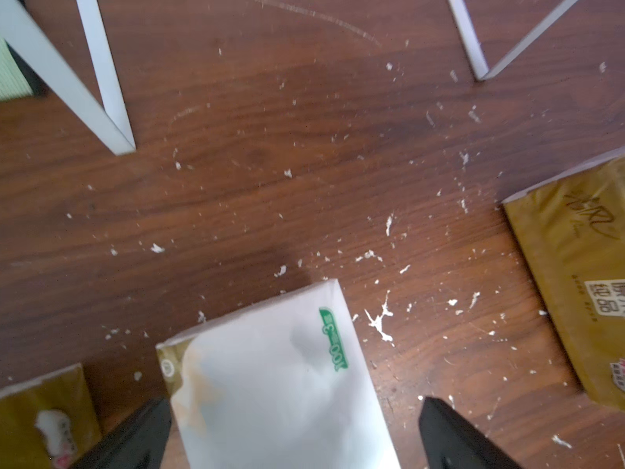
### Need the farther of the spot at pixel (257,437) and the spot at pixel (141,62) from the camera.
spot at pixel (141,62)

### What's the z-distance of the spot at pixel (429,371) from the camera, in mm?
189

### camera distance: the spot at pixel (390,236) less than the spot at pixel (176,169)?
no

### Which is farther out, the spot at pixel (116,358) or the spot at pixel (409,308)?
spot at pixel (409,308)

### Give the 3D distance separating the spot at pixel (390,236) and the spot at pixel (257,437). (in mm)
147

